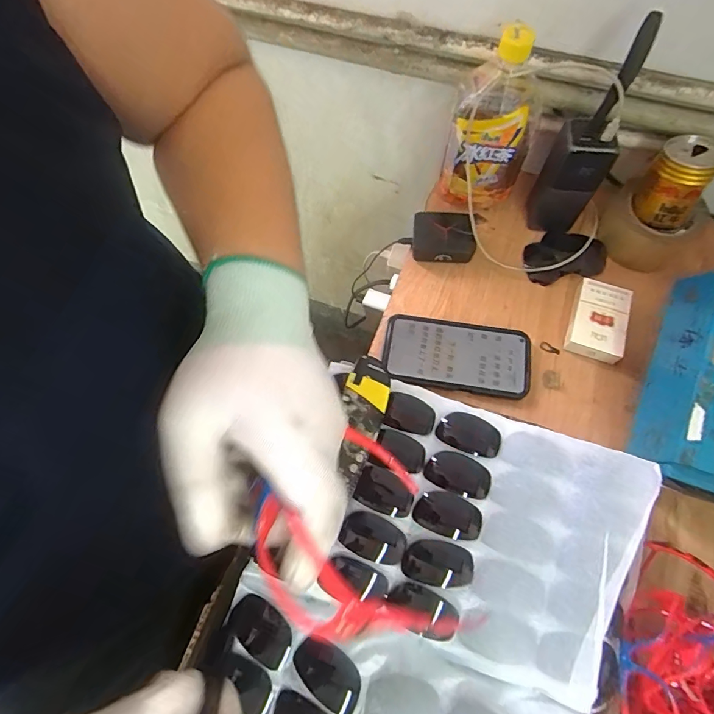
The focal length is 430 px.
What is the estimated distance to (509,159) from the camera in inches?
19.46

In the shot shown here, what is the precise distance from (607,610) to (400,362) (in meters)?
0.284

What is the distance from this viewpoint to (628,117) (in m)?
0.494

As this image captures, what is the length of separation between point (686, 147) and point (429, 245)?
29.2 centimetres

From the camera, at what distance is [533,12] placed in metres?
0.488

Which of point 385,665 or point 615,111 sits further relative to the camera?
point 615,111

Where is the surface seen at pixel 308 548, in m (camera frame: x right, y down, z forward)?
(-0.019, 0.077, 0.173)

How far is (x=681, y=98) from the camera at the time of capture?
45.6 cm

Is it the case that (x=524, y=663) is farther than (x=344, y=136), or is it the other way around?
(x=344, y=136)

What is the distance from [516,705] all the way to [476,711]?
0.099ft

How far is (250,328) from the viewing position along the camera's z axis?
216mm

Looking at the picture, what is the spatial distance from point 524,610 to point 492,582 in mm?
29

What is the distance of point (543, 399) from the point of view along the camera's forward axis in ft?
1.588

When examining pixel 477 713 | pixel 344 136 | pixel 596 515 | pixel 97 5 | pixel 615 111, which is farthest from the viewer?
pixel 344 136

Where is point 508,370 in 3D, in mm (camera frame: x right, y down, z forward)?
(169, 15, 480)

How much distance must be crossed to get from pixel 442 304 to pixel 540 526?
270mm

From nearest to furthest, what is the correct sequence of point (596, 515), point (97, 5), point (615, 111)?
point (97, 5) < point (596, 515) < point (615, 111)

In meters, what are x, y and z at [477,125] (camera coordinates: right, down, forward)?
(0.127, -0.244, 0.454)

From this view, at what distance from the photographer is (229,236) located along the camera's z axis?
0.259 meters

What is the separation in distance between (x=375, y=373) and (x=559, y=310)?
0.883 feet

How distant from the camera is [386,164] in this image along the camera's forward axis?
70.5 centimetres

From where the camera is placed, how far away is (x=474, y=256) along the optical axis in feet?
1.769

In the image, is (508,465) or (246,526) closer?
(246,526)
